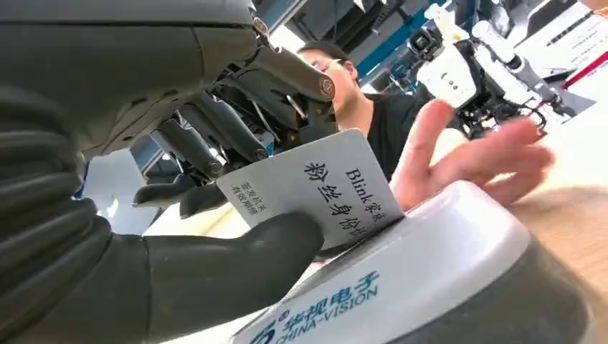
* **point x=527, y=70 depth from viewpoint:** 155.7 centimeters
